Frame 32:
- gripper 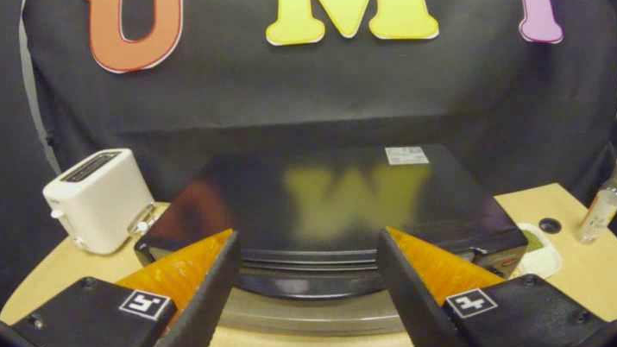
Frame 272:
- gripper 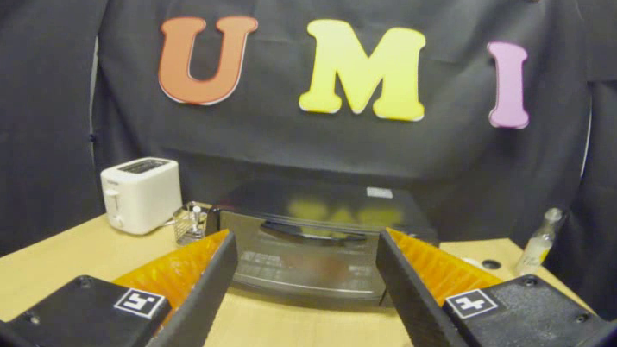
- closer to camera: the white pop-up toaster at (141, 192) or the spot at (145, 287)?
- The spot at (145, 287)
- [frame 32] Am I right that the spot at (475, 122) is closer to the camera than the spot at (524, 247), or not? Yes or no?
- No
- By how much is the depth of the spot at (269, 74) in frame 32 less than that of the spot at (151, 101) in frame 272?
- 27cm
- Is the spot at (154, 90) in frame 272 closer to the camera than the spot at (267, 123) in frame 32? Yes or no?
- No
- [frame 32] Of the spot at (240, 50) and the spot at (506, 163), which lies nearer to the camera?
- The spot at (240, 50)
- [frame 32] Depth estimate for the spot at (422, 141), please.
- About 56cm
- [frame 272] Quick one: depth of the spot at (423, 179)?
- About 77cm
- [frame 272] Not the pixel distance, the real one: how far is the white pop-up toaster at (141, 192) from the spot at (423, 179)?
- About 75cm
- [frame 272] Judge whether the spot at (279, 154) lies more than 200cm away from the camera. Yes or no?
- No
